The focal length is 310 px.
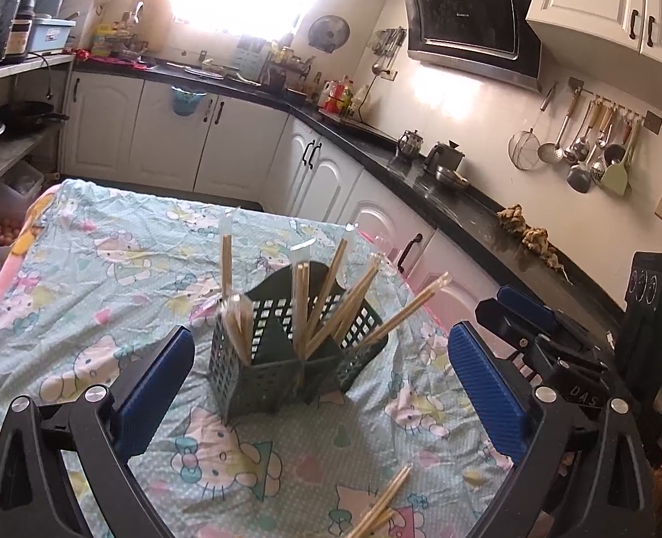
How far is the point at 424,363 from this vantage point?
1.665 feet

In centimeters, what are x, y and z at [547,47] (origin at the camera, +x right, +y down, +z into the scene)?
(85.3, -81.9, 73.8)

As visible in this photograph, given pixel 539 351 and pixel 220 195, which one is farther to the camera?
pixel 220 195

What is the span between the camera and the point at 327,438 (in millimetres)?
329

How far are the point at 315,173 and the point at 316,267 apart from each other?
1.072 meters

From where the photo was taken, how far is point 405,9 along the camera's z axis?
157.3 centimetres

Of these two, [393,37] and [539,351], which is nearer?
[539,351]

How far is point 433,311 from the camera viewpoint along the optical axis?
2.432 ft

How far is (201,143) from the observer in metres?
1.479

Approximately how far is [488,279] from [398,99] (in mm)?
1475

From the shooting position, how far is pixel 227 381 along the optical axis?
0.272 metres

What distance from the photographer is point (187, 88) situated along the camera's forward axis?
1.246m

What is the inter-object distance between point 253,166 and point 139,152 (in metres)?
0.672

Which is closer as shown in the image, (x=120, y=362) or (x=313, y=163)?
(x=120, y=362)

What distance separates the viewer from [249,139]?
5.181 ft

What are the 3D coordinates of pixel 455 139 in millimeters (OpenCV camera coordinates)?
(605, -610, 1320)

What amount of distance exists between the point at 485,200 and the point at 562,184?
0.357 metres
